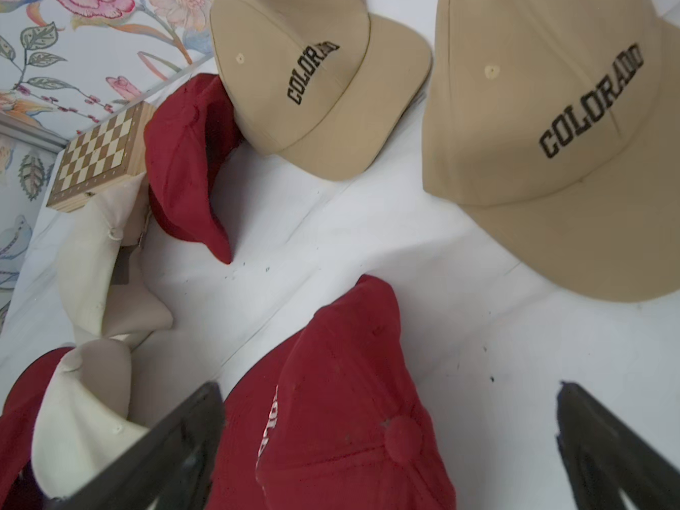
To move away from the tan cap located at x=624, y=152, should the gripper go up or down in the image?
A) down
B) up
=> A
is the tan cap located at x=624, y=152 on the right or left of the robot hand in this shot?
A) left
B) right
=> B
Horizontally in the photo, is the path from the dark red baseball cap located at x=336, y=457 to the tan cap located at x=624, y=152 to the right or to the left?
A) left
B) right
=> B
